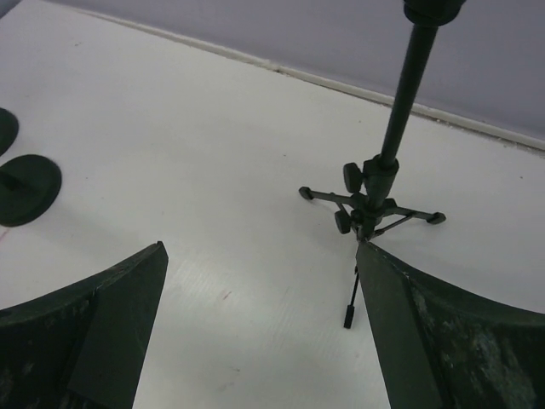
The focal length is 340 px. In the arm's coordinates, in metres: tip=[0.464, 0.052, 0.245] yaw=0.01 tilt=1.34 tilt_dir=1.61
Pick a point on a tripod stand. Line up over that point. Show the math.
Tripod stand: pixel (428, 14)
Where the gripper would land: (293, 323)
Gap right in the image ≈ 0.071 m
Gap up in the image ≈ 0.067 m
Image right, in the arm's axes = (cos(yaw), sin(yaw)) = (cos(0.01), sin(0.01)) = (1.000, 0.010)
Image up, in the arm's axes = (-sin(yaw), cos(yaw)) = (-0.010, 1.000)
Move = gap right × image right + gap up × image up = 0.071 × (1.000, 0.010) + 0.067 × (-0.010, 1.000) = (0.070, 0.068) m
Target = tip + move = (0.464, 0.052) + (0.070, 0.068) = (0.534, 0.120) m
Length of the move = √(0.070² + 0.068²) = 0.098 m
Lined up already (within 0.02 m)? 0.098 ≥ 0.02, so no
